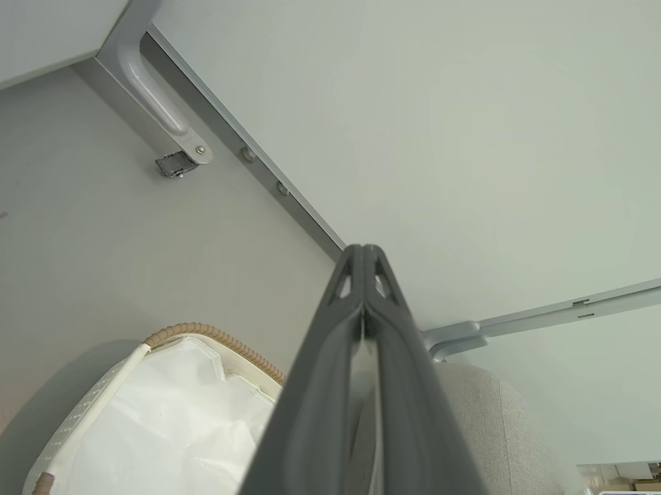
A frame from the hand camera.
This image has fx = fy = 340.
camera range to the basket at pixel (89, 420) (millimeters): 268
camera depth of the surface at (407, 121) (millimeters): 555
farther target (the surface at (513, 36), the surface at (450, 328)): surface at (450, 328)
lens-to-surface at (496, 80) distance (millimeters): 478
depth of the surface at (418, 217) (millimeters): 683
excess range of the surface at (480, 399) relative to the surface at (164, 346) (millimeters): 182
